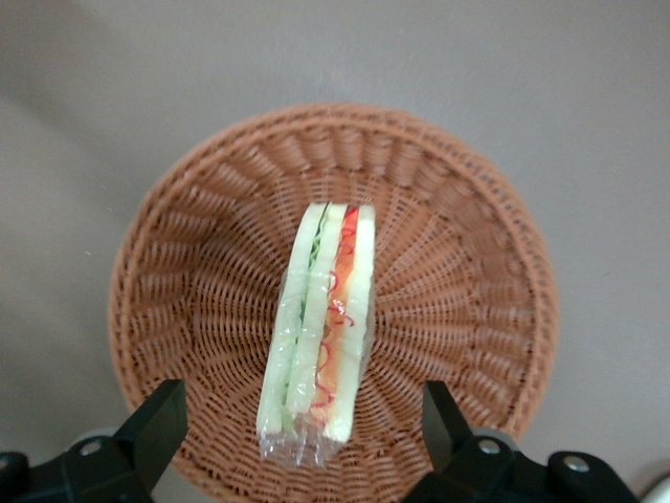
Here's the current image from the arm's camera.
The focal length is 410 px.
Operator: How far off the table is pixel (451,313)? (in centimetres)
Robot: around 1.7 centimeters
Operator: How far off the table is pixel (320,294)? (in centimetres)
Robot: around 9.8 centimeters
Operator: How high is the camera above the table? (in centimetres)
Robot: around 31.1 centimeters
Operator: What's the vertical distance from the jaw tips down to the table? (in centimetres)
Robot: around 15.8 centimeters
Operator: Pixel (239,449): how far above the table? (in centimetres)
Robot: around 3.0 centimeters
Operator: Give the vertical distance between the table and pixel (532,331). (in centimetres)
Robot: around 5.7 centimeters
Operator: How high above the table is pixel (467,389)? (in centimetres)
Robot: around 2.7 centimeters
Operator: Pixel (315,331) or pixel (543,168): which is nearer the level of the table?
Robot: pixel (543,168)
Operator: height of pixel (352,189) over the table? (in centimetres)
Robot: around 1.6 centimeters
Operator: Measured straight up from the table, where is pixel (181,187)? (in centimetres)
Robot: around 5.4 centimeters
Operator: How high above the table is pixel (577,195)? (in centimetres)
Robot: around 0.0 centimeters
